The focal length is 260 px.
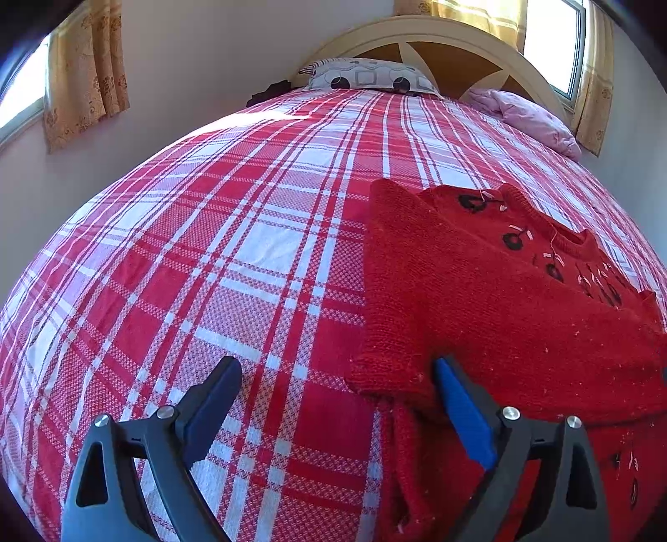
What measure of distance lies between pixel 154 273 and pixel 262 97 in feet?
4.881

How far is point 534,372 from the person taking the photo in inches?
3.96

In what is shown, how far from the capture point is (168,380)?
107 millimetres

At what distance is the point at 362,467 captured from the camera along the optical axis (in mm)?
90

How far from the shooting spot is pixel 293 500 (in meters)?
0.078

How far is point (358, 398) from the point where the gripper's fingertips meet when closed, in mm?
28

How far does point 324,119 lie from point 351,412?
1.683ft

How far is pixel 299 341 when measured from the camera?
0.131 m

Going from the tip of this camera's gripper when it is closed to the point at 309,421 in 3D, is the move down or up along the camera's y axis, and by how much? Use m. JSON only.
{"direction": "down", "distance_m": 0.026}

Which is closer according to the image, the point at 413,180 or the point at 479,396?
the point at 479,396

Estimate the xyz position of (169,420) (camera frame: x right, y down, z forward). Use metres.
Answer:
(-0.052, 0.042, 0.060)

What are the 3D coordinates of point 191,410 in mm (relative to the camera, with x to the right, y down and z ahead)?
(-47, 40, 68)

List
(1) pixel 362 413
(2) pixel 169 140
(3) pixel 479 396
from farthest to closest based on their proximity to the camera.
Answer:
(2) pixel 169 140, (1) pixel 362 413, (3) pixel 479 396

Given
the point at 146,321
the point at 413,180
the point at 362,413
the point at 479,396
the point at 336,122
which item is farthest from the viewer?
the point at 336,122

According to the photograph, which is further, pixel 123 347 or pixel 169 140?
pixel 169 140

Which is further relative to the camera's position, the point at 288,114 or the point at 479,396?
the point at 288,114

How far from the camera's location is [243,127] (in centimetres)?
37.9

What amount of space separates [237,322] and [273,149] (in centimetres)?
26.2

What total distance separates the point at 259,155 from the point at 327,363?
277 millimetres

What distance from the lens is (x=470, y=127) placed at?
0.533 m

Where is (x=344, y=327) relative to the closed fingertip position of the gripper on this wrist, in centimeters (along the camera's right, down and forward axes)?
(0.5, -1.3, 0.8)

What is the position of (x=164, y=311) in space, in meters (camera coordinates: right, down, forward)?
(-0.107, 0.015, 0.134)

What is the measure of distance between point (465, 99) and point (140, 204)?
1.579 metres

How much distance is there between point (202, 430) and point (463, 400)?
9.1 cm

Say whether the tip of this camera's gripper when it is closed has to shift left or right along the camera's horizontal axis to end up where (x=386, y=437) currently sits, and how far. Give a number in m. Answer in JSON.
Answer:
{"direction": "right", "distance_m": 0.022}

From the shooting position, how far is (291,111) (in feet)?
1.614

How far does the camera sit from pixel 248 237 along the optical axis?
183 millimetres
